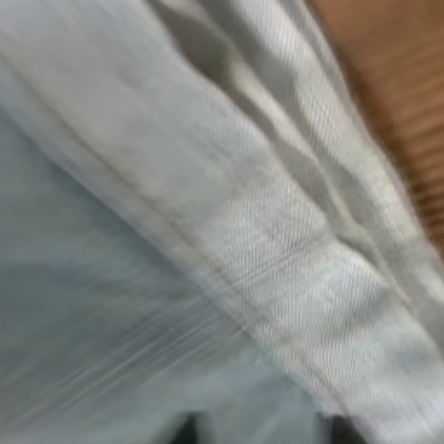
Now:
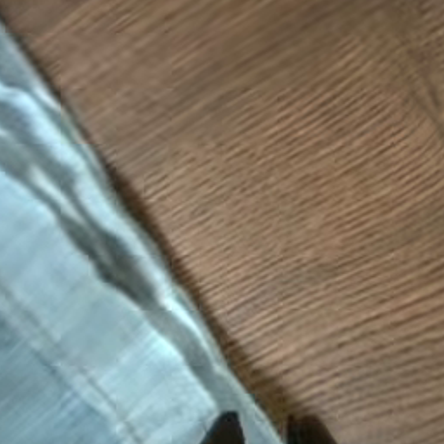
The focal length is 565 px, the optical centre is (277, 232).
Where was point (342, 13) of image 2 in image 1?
out of view
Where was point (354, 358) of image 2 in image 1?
out of view
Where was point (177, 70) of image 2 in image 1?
out of view
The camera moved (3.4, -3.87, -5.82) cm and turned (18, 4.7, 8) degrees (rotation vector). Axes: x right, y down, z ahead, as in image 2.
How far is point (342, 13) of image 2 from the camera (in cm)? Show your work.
In image 1: out of view, so can't triangulate
Estimated depth ≈ 14.5 cm
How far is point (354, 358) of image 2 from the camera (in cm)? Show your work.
In image 1: out of view, so can't triangulate
Estimated depth ≈ 15.7 cm
